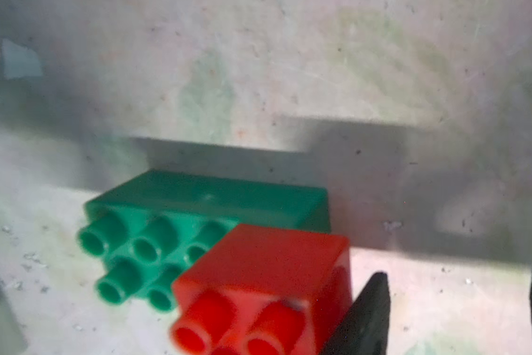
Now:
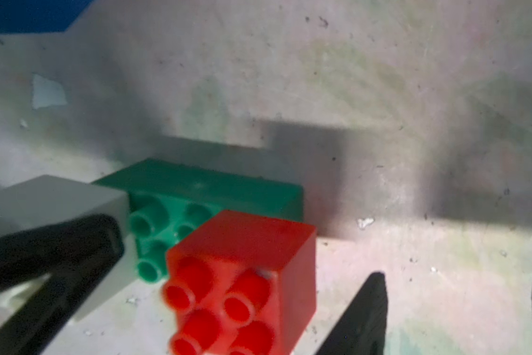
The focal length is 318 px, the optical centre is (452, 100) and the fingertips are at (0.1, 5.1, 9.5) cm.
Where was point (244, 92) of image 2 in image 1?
[253, 69]
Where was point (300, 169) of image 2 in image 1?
[319, 165]
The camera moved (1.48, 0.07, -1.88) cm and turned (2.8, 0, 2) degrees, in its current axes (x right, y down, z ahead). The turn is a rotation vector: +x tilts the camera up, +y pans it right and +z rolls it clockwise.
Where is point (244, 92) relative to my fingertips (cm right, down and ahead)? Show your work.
Same point in image 1: (253, 69)
Lens distortion: small
Corrected for the turn = (253, 69) rotated by (-2.8, 0, -2) degrees = (253, 92)
Parallax in x = 253 − 244 = 9 px, too small to triangulate
Depth by eye ≈ 11.4 cm
Right of the camera = (x − centre x) × depth / focal length = (244 − 452) × 11.4 / 318 = -7.5 cm
Down from the camera = (y − centre y) × depth / focal length = (92 − 100) × 11.4 / 318 = -0.3 cm
Offset = (right, down, depth) − fingertips = (-7.5, -0.3, 11.4) − (0.1, 5.1, 9.5) = (-7.6, -5.4, 1.9) cm
Would the fingertips close on that exact spot? no
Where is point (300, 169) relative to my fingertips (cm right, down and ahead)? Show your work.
Same point in image 1: (319, 165)
Lens distortion: small
Corrected for the turn = (319, 165) rotated by (-2.8, 0, -2) degrees = (320, 186)
Parallax in x = 320 − 300 = 20 px
Pixels from centre = 320 − 452 = -132 px
Depth = (focal length × move right − pixels from centre × move ahead) / parallax = (318 × 1.48 − (-132) × (-1.88)) / 20 = (470.64 − 248.16) / 20 = 222.48 / 20 = 11.1 cm
Right of the camera = (x − centre x) × depth / focal length = (300 − 452) × 11.1 / 318 = -5.3 cm
Down from the camera = (y − centre y) × depth / focal length = (169 − 100) × 11.1 / 318 = 2.4 cm
Offset = (right, down, depth) − fingertips = (-5.3, 2.4, 11.1) − (0.1, 5.1, 9.5) = (-5.4, -2.7, 1.6) cm
Would the fingertips close on that exact spot? no
